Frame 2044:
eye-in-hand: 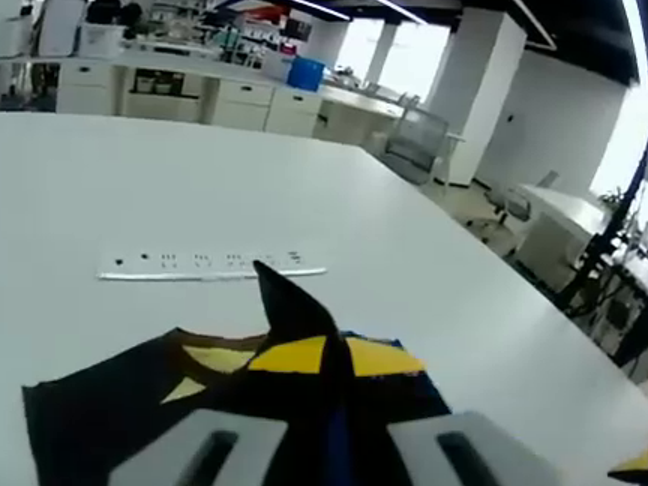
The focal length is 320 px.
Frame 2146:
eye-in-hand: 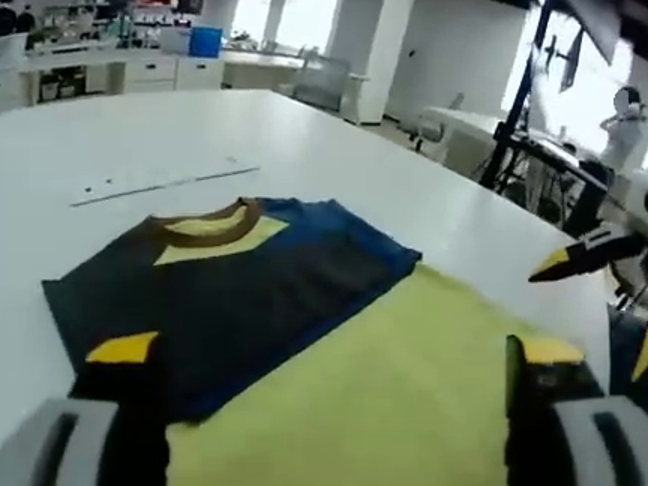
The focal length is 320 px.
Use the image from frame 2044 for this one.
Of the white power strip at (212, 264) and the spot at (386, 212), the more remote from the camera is the spot at (386, 212).
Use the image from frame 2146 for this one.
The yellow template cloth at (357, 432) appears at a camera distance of 17.9 cm.
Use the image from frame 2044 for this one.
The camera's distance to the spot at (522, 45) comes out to 332.3 cm.
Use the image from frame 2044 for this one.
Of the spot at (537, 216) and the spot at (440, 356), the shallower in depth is the spot at (440, 356).
